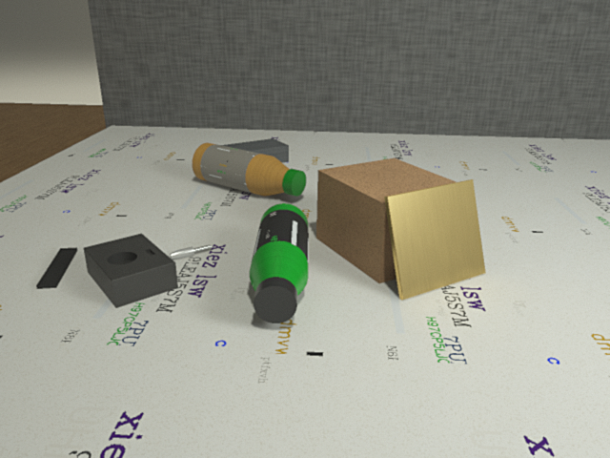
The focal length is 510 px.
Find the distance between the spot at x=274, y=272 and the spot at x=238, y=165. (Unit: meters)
0.267

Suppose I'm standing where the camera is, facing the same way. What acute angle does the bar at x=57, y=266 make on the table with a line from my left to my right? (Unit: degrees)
81

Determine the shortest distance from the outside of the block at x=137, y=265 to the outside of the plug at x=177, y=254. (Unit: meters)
0.016

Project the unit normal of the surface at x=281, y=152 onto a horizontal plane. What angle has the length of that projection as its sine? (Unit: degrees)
89

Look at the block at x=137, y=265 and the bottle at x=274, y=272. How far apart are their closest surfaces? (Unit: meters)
0.060

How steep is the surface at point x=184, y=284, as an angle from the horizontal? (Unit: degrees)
0

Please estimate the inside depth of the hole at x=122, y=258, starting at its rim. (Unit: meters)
0.008

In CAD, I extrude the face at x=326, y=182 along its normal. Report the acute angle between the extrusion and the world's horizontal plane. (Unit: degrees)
0

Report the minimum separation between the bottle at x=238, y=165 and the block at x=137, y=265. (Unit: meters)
0.171

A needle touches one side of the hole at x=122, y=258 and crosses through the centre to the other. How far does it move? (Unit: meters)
0.023

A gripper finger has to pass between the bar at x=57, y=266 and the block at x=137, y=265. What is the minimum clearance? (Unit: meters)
0.019

